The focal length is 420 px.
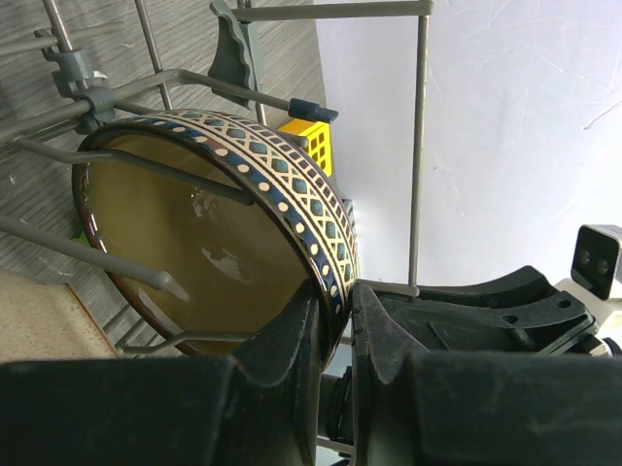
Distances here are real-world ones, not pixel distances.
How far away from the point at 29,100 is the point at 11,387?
7.60 inches

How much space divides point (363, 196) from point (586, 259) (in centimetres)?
39.5

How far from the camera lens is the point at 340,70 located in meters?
0.519

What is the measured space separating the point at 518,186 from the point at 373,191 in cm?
20.3

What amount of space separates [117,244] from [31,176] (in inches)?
2.31

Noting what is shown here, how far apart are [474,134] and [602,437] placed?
1.794 ft

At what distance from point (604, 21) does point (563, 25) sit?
3.7cm

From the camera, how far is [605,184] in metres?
0.505

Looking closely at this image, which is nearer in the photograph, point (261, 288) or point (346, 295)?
point (346, 295)

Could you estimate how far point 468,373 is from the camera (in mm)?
32

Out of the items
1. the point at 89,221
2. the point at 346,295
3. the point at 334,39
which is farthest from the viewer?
the point at 334,39

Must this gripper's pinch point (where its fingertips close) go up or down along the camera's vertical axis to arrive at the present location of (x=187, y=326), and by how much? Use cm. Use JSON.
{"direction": "down", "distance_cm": 2.2}

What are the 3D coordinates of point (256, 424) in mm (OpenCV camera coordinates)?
(-5, 16, 35)

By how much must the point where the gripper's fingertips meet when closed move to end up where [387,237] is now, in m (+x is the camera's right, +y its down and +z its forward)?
(0.118, -0.012, 0.533)

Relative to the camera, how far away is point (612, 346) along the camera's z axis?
10.01 inches

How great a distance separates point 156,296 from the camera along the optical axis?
7.25 inches

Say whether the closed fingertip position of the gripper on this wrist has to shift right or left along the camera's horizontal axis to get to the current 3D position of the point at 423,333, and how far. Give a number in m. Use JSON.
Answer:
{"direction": "right", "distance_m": 0.058}

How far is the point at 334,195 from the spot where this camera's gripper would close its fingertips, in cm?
3.4

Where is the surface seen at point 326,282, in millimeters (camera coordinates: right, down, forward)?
(5, 14, 119)

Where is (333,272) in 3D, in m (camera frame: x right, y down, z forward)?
(0.007, 0.011, 0.123)

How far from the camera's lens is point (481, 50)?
457 mm

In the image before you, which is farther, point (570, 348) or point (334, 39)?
point (334, 39)

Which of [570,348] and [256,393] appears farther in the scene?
[570,348]

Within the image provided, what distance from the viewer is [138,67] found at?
240 mm

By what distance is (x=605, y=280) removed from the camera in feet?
0.822

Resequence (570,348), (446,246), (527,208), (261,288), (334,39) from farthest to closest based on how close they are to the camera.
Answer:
1. (446,246)
2. (527,208)
3. (334,39)
4. (570,348)
5. (261,288)

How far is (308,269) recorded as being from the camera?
0.382 feet
